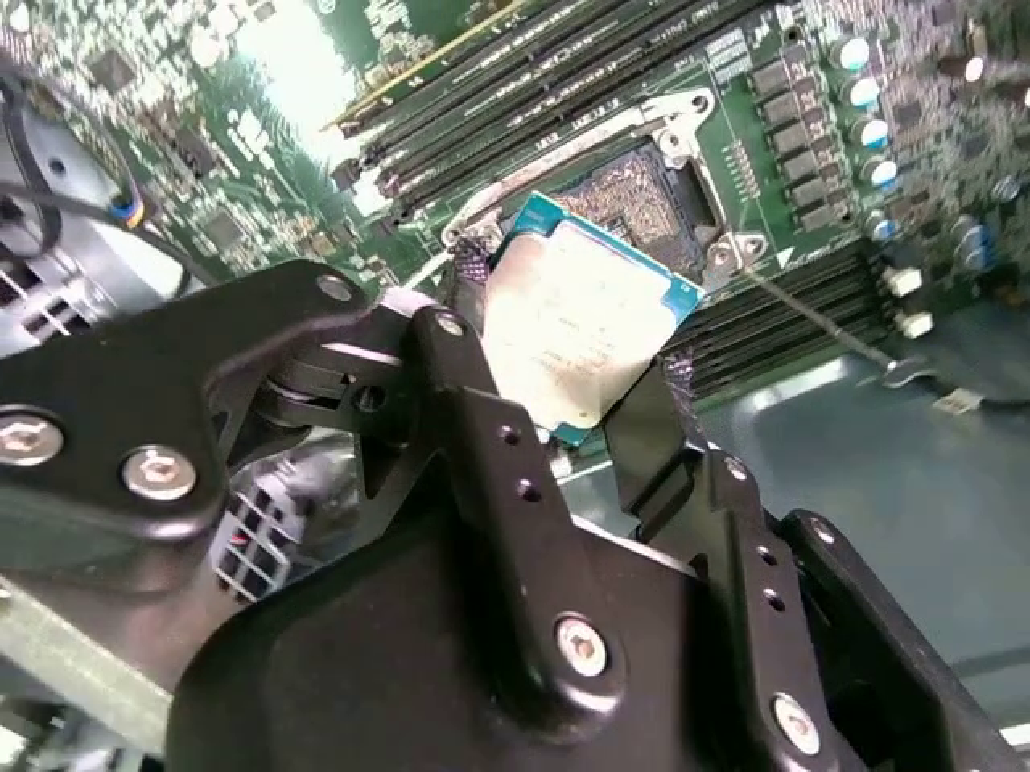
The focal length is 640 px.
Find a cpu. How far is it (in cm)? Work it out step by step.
Location: (588, 306)
Opposite edges: (487, 278), (642, 370)
Size in pixels = √((642 - 487)² + (370 - 278)²) = 180 px
Physical size ≈ 4.2 cm
Distance from the camera = focal length · physical size / size in pixels = 640 · 4.2 / 180 = 14.9 cm
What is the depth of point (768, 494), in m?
0.229
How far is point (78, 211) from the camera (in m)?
0.219
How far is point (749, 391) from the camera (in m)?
0.267
